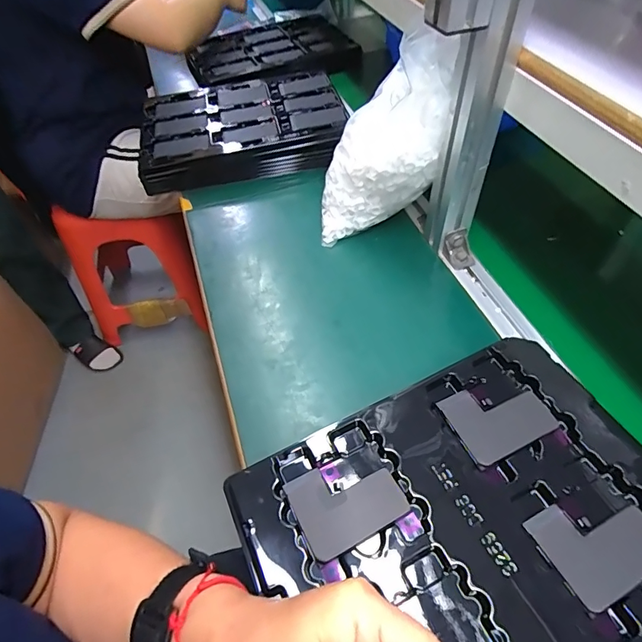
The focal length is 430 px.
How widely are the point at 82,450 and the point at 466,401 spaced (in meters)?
1.281

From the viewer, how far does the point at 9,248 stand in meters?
1.028

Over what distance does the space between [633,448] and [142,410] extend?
4.238 feet

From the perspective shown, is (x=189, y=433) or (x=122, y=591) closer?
(x=122, y=591)

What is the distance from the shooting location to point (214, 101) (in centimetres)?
70.6

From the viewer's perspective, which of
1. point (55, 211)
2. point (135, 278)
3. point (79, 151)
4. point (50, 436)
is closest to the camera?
point (79, 151)

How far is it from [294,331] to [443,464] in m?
0.223

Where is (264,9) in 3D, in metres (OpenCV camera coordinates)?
(-0.152, -0.838, 1.149)

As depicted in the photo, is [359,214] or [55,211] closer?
[359,214]

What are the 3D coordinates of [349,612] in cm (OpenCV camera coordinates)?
(1.4, 14.5, 21.2)

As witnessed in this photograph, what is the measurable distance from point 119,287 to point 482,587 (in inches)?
57.72

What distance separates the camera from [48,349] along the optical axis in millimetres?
1209

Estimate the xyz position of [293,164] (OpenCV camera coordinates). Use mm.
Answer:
(-42, -241, 656)

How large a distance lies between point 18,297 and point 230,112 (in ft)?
2.657

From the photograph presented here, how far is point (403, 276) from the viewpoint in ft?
1.769

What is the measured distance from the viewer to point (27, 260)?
3.537ft

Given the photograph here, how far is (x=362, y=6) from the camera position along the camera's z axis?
1347 mm

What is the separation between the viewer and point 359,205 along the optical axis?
0.528 meters

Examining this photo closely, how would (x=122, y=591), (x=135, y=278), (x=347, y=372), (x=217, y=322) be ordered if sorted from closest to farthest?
(x=122, y=591) < (x=347, y=372) < (x=217, y=322) < (x=135, y=278)

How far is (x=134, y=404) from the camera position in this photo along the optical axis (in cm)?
131.9

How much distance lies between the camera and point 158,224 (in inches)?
42.12

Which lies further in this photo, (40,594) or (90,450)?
(90,450)

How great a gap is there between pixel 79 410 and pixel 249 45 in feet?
3.591
